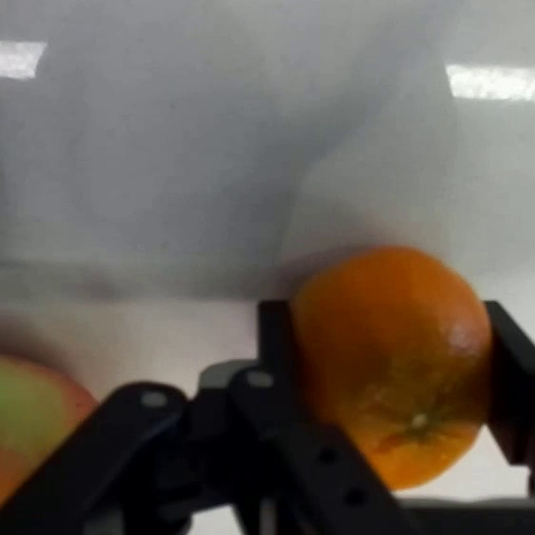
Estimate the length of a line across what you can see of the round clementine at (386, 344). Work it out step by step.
Real size ≈ 4.7 cm
Opposite edges: (315, 276), (477, 432)
Size in the image = √((477 − 315)² + (432 − 276)²) = 225 px
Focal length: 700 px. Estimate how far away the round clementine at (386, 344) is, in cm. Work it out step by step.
Distance = focal length × real size / size in the image = 700 × 4.7 / 225 = 14.6 cm
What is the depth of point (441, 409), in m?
0.141
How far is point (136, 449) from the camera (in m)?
0.105
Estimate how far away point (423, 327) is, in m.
0.139
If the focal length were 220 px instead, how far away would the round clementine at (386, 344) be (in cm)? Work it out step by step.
Distance = focal length × real size / size in the image = 220 × 4.7 / 225 = 4.6 cm
